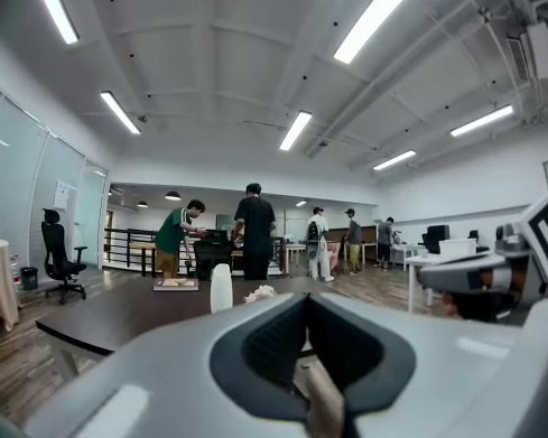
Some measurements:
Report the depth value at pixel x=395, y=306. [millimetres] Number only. 1846
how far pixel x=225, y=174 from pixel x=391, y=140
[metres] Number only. 4.112
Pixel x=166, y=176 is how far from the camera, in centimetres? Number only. 363.8
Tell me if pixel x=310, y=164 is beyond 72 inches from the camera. yes
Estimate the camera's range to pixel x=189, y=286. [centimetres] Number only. 84.1
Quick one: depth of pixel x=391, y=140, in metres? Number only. 3.203
